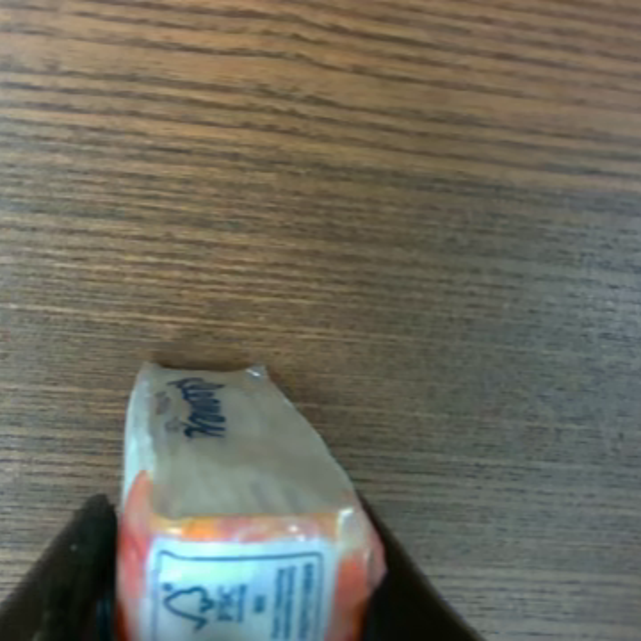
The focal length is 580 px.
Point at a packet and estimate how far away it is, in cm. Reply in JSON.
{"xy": [248, 549], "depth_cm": 6.4}
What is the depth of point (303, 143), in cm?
10.4
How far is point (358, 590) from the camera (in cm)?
6.7
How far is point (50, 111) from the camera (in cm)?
10.1
